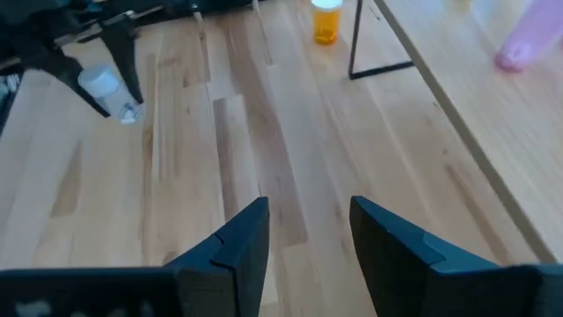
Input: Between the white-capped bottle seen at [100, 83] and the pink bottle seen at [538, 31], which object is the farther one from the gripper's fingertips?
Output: The white-capped bottle
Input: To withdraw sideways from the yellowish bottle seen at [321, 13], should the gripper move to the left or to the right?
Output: Left
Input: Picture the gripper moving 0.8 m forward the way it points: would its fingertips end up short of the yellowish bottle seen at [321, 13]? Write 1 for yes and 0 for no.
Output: 0
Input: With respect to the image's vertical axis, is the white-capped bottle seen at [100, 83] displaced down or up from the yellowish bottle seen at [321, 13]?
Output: Down
